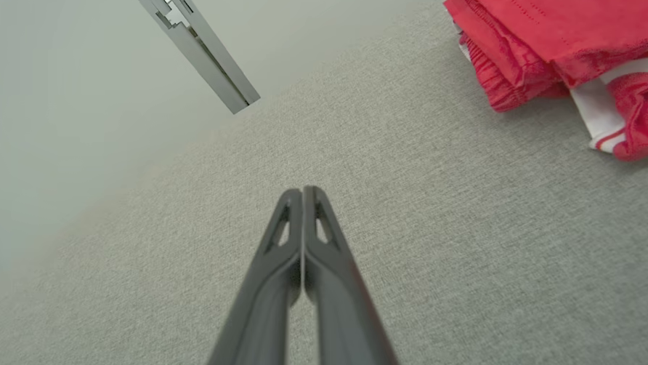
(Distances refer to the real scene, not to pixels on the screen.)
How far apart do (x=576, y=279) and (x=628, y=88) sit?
3.80 inches

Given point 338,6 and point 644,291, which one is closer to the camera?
point 644,291

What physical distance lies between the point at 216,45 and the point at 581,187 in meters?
0.68

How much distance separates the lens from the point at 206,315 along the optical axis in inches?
9.48

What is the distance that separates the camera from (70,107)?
2.392 ft

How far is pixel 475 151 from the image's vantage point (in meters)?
0.23

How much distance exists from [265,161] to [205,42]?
48.8cm

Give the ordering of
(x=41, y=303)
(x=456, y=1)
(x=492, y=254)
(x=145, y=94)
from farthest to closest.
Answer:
1. (x=145, y=94)
2. (x=41, y=303)
3. (x=456, y=1)
4. (x=492, y=254)

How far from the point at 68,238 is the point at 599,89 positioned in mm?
575

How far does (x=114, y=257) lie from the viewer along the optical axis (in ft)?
1.15

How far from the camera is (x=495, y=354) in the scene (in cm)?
16.2

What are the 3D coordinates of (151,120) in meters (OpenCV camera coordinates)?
(-0.389, -0.140, 0.776)

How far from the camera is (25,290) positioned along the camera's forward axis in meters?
0.42

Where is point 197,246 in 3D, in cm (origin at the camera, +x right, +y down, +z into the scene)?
(-10.4, 5.3, 29.2)

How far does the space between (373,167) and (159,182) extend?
287 millimetres

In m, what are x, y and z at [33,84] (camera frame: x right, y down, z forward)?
(-0.607, -0.205, 0.684)

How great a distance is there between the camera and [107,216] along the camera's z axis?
1.446 feet

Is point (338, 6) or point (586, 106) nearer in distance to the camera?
point (586, 106)

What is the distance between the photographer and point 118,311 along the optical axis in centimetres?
28.8

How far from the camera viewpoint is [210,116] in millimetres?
790

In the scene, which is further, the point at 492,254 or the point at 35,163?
the point at 35,163

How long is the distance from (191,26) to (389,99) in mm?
546

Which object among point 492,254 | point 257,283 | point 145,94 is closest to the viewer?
point 257,283
